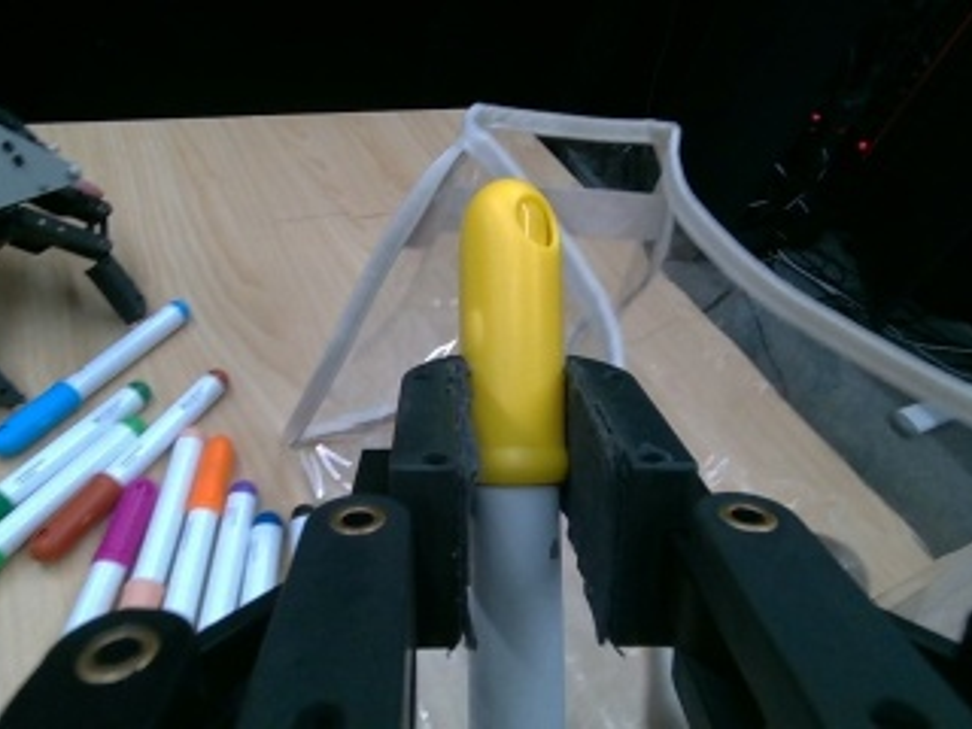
Give me the width of the yellow marker located at column 508, row 244, please.
=> 1.8 centimeters
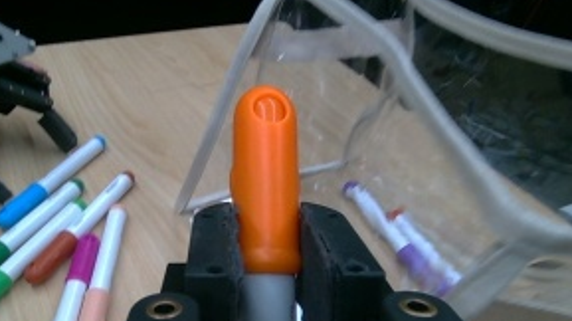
Give me the width of the orange marker located at column 264, row 183, please.
=> 1.9 centimeters
